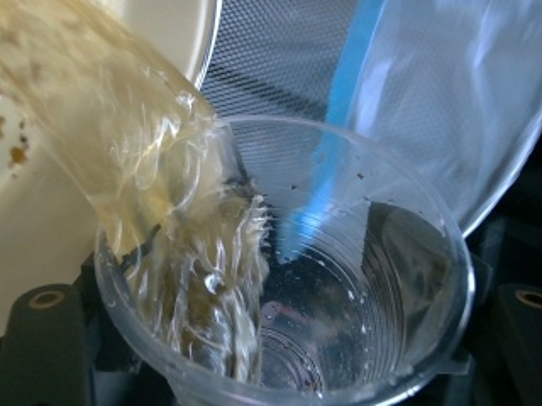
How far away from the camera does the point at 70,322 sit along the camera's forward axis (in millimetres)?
60

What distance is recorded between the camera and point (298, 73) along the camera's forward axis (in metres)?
0.222

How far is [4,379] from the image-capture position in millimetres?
48

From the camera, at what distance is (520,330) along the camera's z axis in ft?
0.214

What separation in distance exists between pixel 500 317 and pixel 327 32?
0.194 metres

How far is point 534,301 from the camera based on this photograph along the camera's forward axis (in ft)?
0.249

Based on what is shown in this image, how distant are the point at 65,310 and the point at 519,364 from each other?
7.6 centimetres

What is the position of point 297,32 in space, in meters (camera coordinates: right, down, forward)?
(0.015, -0.102, 0.222)

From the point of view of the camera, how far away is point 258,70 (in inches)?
8.90

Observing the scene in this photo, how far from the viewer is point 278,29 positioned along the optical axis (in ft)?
0.733

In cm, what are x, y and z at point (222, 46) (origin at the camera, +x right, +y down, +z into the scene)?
(-3.1, -9.8, 22.8)

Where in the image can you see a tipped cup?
(315, 279)

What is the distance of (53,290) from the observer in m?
0.067

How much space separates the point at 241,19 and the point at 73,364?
0.730 feet
